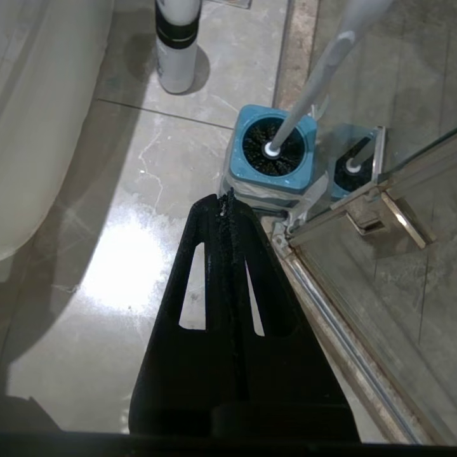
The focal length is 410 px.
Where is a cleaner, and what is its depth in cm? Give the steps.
Location: (174, 65)
Edge pixels: (156, 46), (197, 46)
Apparent size = 197 - 156 = 41 px
True size ≈ 6.0 cm
Distance = focal length · true size / apparent size = 410 · 6.0 / 41 = 60.0 cm
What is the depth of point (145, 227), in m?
0.670
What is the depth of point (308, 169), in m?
0.509
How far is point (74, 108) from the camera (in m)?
0.667
